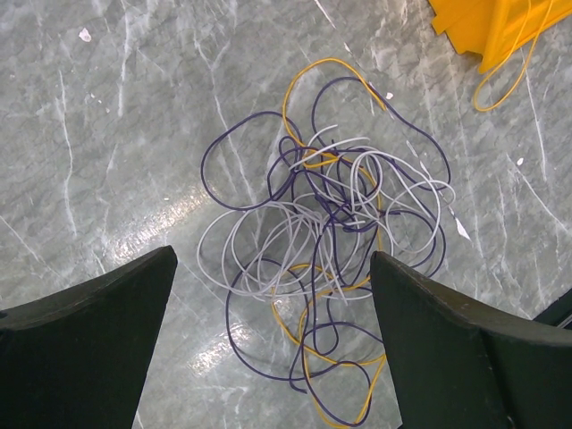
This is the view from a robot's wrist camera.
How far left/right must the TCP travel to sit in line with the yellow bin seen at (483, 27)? Right: 6.3 inches.
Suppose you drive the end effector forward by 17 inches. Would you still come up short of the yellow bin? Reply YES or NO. NO.
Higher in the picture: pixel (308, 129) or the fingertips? Pixel (308, 129).
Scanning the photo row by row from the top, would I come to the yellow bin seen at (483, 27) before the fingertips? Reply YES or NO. YES.
